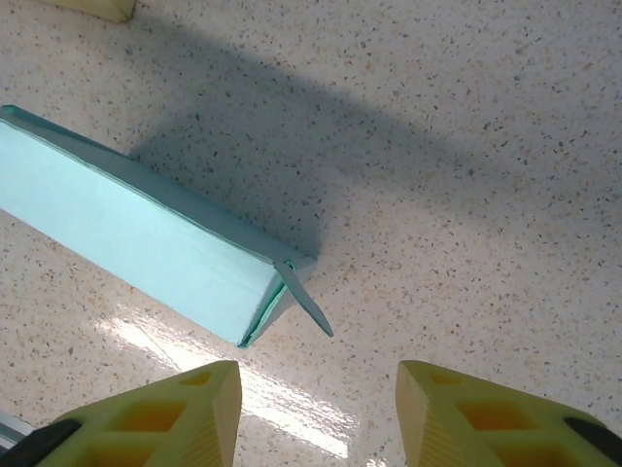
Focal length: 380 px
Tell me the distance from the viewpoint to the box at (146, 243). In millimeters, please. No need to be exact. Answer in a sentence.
The box at (146, 243) lies at roughly 161 mm from the camera.
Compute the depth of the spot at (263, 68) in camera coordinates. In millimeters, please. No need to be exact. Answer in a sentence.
The estimated depth of the spot at (263, 68) from the camera is 262 mm.
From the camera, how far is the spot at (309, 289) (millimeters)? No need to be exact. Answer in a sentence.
From the lens, the spot at (309, 289) is about 257 mm away.
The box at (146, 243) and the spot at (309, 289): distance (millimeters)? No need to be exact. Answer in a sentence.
In the real scene, the box at (146, 243) and the spot at (309, 289) are separated by 123 mm, point to point.
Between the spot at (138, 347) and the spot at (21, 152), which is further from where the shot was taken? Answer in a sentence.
Of the spot at (21, 152) and the spot at (138, 347), the more remote from the camera is the spot at (138, 347).
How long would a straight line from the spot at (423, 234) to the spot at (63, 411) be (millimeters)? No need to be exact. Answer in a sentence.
The segment joining the spot at (423, 234) and the spot at (63, 411) has a length of 285 mm.
